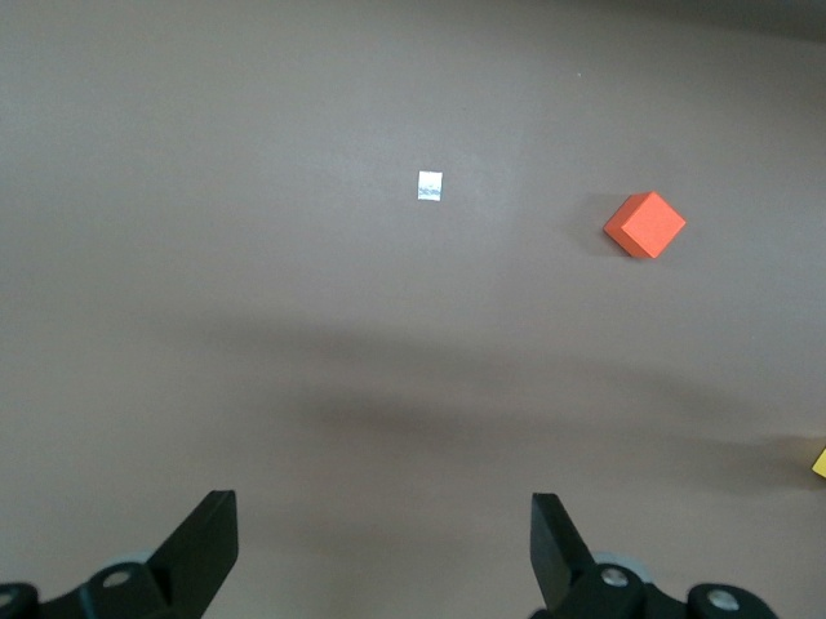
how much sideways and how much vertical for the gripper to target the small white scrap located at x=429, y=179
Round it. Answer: Right 2 cm, up 17 cm.
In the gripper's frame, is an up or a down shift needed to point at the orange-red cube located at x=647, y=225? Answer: Up.
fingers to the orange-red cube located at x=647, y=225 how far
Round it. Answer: ~44 cm.
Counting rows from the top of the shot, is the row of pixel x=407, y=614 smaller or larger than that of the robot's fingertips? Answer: Larger.
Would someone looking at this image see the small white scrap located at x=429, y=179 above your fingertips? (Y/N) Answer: Y.
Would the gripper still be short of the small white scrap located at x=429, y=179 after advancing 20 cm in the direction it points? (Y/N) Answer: Y.
